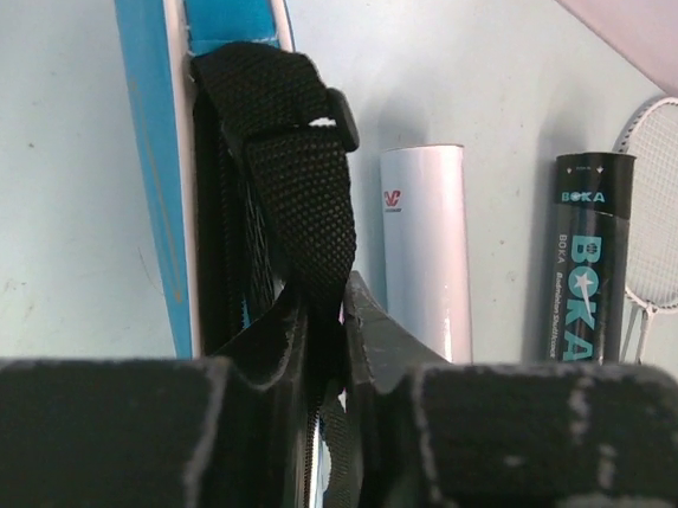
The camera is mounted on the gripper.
Sliding the white tube at (421, 177) over to the blue cover at (227, 4) would move it in the image in this vertical direction: up.
Looking at the image, the black tube at (593, 181) is positioned relative to the blue cover at (227, 4) in this vertical direction: down.
The side of the image the white tube at (421, 177) must move toward to reach the black tube at (593, 181) is the right.
